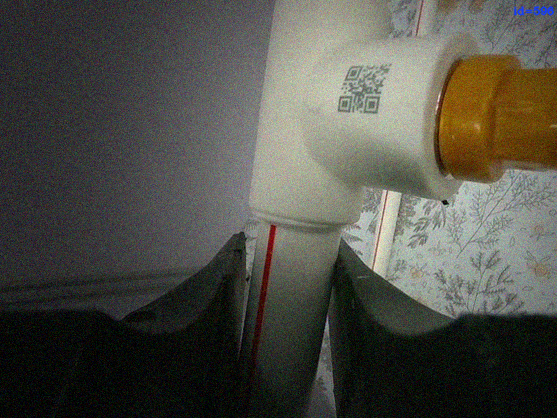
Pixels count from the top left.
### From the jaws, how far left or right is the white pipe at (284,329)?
Left 0.001 m

